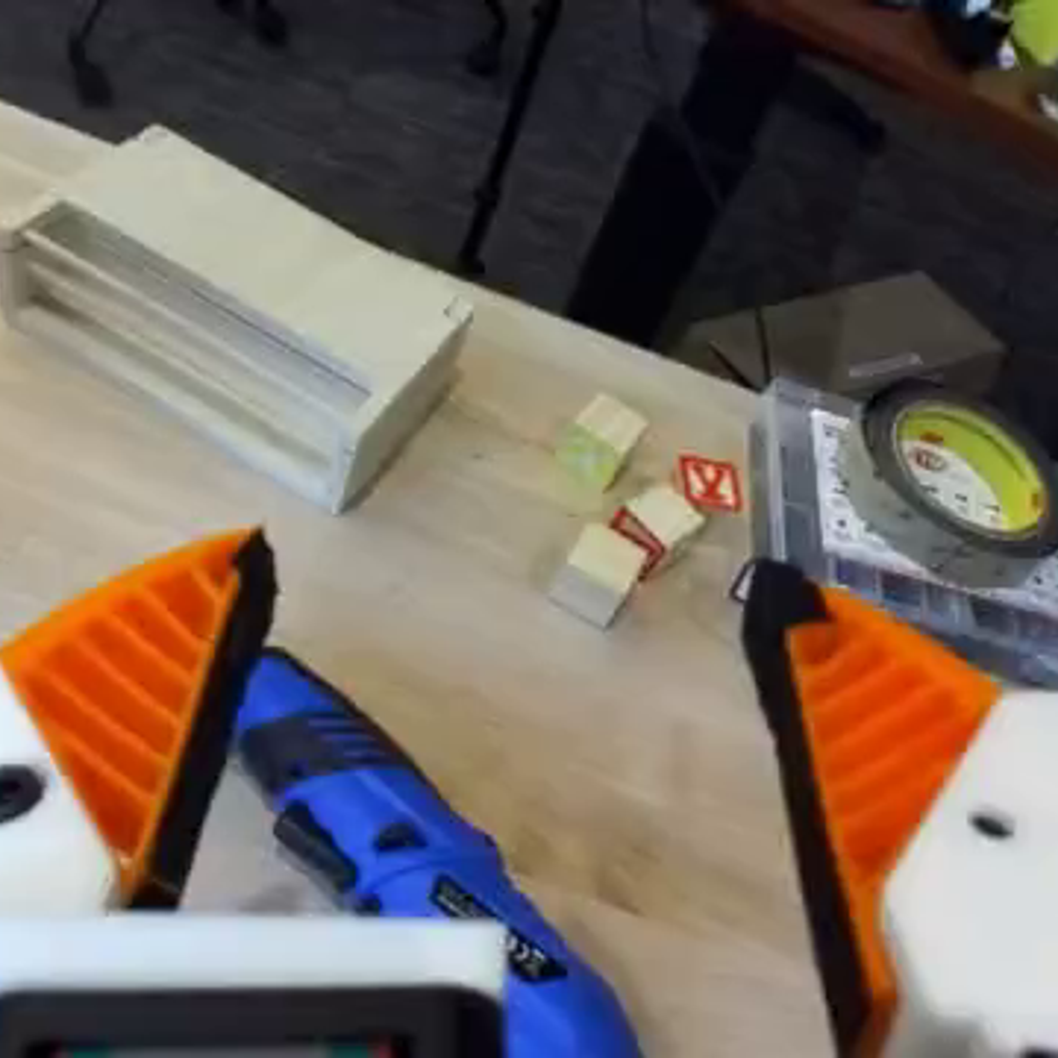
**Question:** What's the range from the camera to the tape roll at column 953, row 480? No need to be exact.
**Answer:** 22 in

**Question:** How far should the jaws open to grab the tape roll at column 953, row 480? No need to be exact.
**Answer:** 4 in

